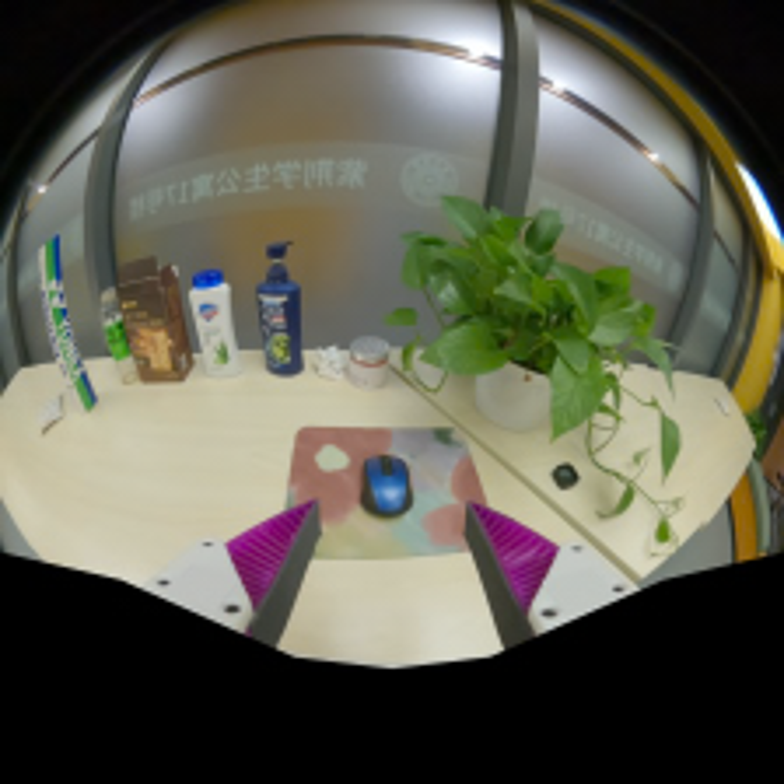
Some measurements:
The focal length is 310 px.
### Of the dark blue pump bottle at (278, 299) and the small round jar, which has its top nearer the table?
the small round jar

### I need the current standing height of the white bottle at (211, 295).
7.7 inches

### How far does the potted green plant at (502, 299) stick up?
12.7 inches

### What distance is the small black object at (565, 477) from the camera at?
15.7 inches

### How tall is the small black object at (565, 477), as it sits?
0.7 inches

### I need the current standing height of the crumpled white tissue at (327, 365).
1.3 inches

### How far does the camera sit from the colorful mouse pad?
16.0 inches

